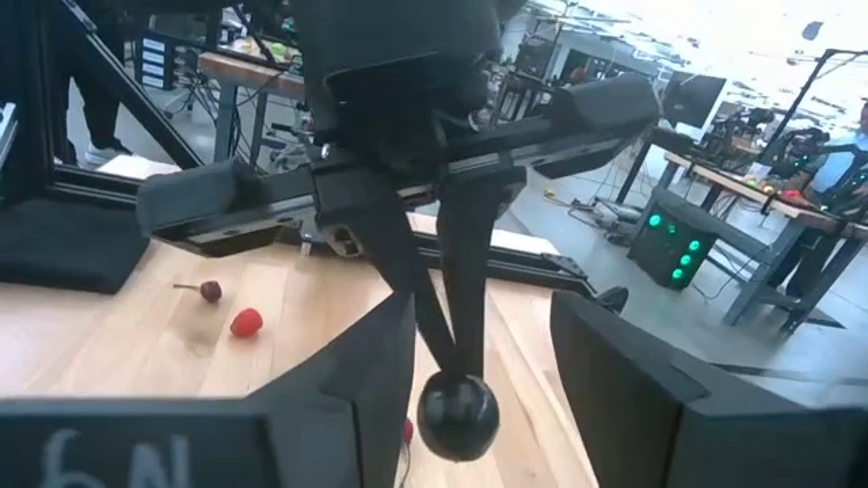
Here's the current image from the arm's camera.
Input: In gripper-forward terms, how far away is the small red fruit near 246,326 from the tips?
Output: 0.252 m
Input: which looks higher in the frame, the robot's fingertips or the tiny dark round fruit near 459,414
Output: the robot's fingertips
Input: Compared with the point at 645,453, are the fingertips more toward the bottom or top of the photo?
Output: top
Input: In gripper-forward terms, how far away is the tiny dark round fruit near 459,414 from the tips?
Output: 0.005 m
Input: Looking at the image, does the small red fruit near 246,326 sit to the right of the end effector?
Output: nope
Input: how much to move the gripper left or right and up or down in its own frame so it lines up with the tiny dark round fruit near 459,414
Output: left by 0.003 m, down by 0.035 m
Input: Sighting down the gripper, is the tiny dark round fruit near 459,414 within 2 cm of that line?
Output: nope
